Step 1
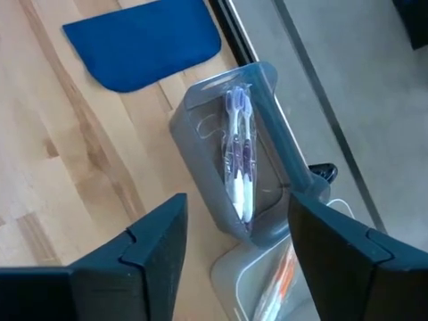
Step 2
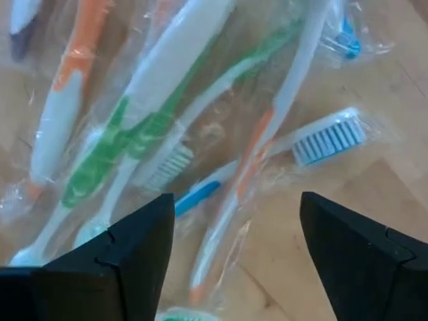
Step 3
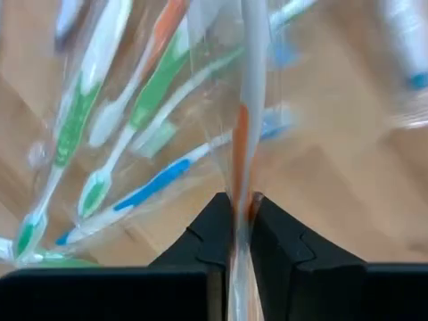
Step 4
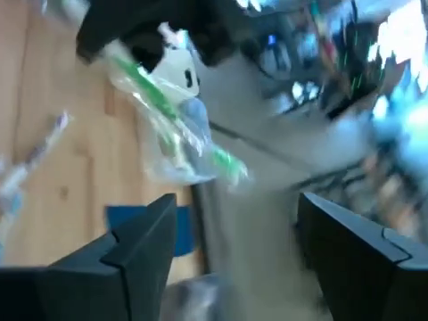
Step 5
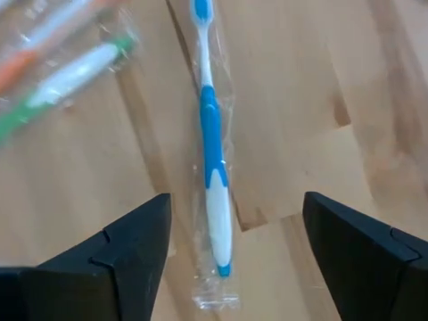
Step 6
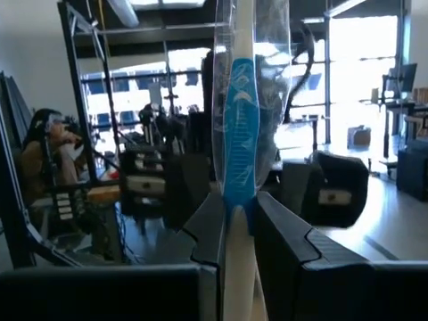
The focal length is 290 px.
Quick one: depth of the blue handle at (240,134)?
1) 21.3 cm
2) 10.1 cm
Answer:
2
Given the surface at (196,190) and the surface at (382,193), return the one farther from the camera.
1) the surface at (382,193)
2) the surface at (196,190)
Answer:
1
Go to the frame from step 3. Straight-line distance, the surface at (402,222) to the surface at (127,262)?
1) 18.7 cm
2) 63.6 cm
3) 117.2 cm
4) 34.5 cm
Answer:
1
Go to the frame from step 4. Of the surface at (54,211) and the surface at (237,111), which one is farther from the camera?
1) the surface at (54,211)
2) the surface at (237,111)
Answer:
2
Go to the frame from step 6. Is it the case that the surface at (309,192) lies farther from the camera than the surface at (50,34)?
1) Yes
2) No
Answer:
2
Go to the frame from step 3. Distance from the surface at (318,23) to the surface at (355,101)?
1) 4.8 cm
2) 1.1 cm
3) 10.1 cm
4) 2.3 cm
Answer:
1
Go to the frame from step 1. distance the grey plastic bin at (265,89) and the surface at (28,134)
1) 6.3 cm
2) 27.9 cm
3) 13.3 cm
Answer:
2
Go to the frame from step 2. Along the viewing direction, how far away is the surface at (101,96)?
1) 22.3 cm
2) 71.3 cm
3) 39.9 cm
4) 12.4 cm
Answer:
4
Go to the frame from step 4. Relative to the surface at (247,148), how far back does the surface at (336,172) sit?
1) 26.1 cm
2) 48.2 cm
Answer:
2
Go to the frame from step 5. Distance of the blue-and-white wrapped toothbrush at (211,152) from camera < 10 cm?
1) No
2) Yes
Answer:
1
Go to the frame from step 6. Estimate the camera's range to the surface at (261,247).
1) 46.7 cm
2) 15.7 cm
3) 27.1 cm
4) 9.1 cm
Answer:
4
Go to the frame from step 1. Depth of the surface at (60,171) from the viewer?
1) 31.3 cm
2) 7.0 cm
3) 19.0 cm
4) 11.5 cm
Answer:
1
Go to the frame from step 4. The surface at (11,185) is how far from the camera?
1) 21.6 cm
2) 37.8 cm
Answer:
2
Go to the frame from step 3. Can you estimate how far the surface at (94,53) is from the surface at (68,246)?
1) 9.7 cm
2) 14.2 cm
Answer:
2
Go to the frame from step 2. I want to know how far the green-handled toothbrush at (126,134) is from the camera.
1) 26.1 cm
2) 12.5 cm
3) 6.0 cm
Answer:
2
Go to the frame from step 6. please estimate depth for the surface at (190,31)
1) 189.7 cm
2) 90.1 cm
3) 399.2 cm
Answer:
3
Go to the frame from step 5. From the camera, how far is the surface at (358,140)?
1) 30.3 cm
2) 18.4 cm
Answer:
2
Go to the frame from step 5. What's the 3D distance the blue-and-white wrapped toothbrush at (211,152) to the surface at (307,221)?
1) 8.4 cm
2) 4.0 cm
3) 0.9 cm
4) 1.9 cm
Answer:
1
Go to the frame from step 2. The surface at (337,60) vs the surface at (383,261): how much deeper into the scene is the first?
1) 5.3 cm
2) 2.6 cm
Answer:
1
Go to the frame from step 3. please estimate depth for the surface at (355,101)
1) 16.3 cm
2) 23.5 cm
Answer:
1
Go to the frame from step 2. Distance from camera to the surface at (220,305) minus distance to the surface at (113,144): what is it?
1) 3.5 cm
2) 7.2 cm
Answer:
1
